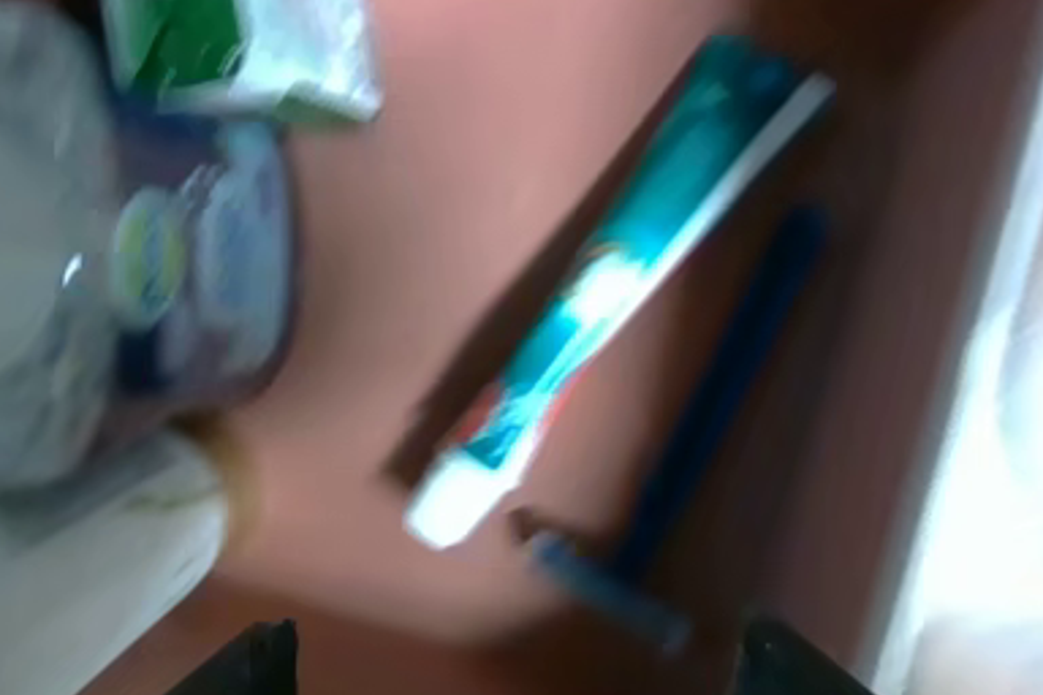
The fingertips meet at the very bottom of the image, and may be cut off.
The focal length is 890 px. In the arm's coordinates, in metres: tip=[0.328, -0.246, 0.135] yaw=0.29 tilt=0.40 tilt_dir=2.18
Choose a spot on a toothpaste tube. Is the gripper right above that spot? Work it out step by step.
Toothpaste tube: at (751, 101)
Spot straight below the gripper: (562, 440)
Gap right in the image ≈ 0.045 m
Gap up in the image ≈ 0.087 m
Image right, in the arm's axes = (cos(yaw), sin(yaw)) = (cos(0.29), sin(0.29)) = (0.958, 0.286)
Image up, in the arm's axes = (-sin(yaw), cos(yaw)) = (-0.286, 0.958)
Move = gap right × image right + gap up × image up = 0.045 × (0.958, 0.286) + 0.087 × (-0.286, 0.958) = (0.018, 0.096) m
Goal = tip + move = (0.328, -0.246) + (0.018, 0.096) = (0.346, -0.150) m
Distance to move = √(0.018² + 0.096²) = 0.098 m
Lined up (within 0.02 m)? 0.098 ≥ 0.02, so no
